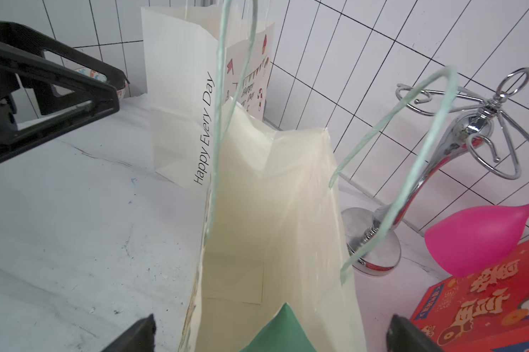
The vertical direction in the image that takes the gripper toward the white bag at <180, 30> is up.
Relative to the white bag at <180, 30>, the paper bag at <270, 182> is, in the camera's directions, 114mm right, 182mm down and 27mm back.
